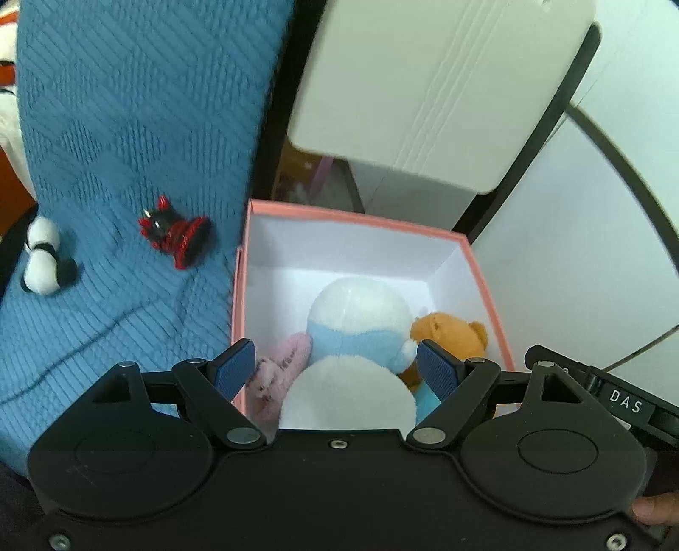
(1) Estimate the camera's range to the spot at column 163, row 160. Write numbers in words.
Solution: Thirty-three centimetres
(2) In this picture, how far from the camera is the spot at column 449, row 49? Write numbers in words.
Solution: Twenty-five centimetres
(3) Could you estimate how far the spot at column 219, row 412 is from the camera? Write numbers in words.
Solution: Seven centimetres
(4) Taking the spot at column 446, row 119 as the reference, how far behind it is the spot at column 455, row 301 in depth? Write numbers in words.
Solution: Thirteen centimetres
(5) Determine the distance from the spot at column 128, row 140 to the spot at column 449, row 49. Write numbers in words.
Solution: Thirty-seven centimetres
